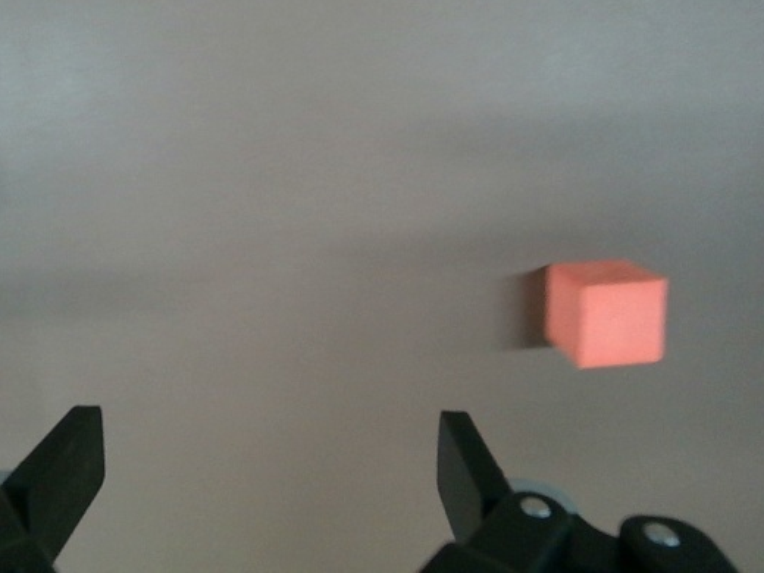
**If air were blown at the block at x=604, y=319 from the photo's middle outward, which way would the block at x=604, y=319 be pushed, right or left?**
right

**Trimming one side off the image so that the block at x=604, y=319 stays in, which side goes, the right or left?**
left

